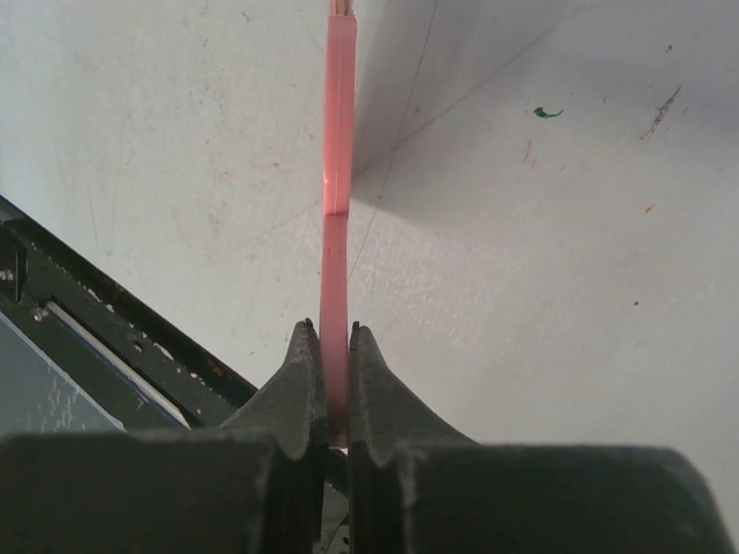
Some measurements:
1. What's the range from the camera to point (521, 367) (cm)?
Its depth is about 27.2 centimetres.
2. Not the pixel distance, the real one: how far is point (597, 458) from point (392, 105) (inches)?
Around 10.1 inches.
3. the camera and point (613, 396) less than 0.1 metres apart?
no
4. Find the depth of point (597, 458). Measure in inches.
The depth is 1.4 inches.
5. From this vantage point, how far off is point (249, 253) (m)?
Estimated at 0.345 metres.
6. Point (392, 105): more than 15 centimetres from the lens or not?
yes
